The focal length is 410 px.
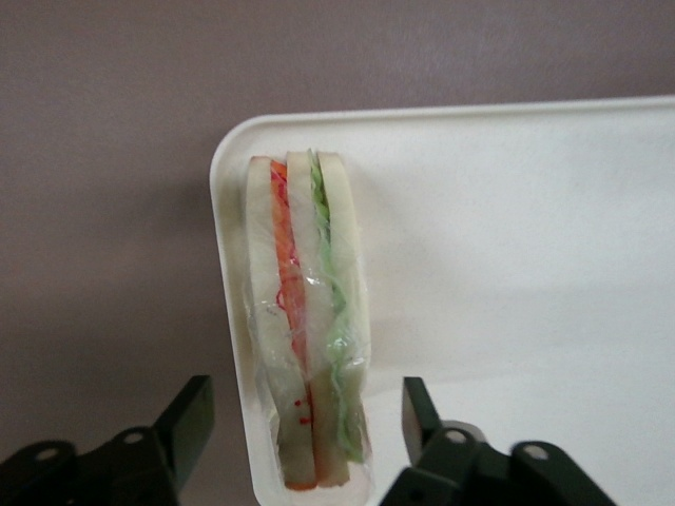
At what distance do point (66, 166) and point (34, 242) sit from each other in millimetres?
54

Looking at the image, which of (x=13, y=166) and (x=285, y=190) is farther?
(x=13, y=166)

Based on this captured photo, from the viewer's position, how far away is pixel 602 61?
194mm

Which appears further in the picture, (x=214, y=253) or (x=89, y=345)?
(x=89, y=345)

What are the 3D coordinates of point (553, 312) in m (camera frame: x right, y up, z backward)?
(0.121, -0.031, -0.232)

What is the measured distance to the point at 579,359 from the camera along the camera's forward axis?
24.0cm

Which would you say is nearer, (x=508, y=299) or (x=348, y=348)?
(x=348, y=348)

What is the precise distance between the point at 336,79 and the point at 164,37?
0.089m

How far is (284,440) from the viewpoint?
15.0 cm

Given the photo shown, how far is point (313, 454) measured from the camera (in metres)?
0.149

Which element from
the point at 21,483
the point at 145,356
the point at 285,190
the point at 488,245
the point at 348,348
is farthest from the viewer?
the point at 145,356

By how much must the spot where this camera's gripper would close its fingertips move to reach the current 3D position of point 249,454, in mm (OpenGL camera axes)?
(-48, -78, -106)

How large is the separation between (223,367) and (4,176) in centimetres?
16.5

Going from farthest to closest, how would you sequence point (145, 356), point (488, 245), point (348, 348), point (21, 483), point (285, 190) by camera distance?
point (145, 356) > point (488, 245) > point (285, 190) > point (348, 348) > point (21, 483)

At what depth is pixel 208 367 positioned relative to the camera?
25.9 centimetres

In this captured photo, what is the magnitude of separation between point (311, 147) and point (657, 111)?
171mm

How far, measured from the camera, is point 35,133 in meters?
0.222

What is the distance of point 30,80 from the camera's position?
0.214 metres

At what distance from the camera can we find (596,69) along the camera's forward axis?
0.641 ft

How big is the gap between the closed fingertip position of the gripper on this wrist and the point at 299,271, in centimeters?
4.9

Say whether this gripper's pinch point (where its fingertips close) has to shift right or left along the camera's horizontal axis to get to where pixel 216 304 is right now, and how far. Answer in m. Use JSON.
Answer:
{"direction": "left", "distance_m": 0.062}

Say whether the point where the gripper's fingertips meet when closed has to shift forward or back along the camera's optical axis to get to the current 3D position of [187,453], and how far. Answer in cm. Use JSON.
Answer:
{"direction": "back", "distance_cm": 3.7}

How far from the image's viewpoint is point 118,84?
0.694 feet

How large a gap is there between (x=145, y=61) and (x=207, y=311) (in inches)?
5.51

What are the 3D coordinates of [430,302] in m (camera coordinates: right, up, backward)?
(0.052, -0.025, -0.234)

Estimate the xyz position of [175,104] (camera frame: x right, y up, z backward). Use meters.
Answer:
(-0.086, 0.080, -0.213)

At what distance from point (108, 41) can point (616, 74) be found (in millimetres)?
251
